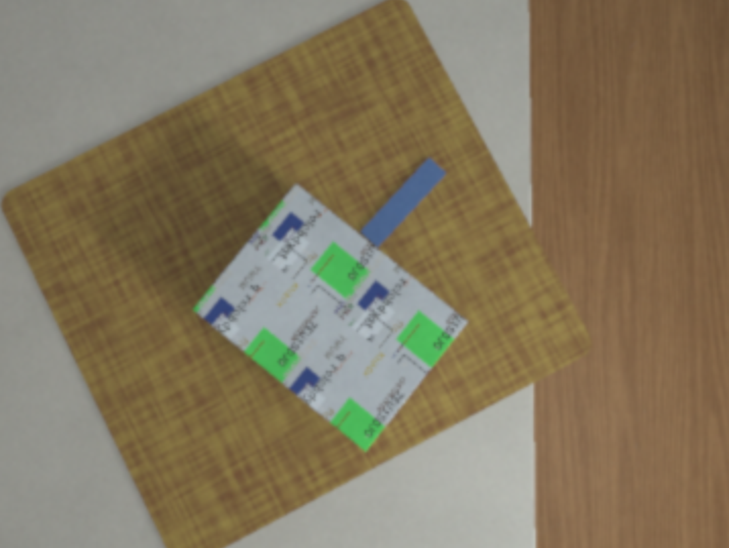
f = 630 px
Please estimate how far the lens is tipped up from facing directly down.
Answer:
3°
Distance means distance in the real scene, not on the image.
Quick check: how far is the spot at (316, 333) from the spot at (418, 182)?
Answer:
15.5 centimeters
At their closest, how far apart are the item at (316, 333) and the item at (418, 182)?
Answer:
0.6 centimeters
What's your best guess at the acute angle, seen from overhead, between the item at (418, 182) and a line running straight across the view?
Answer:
47°
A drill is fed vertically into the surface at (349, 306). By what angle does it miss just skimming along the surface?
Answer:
90°
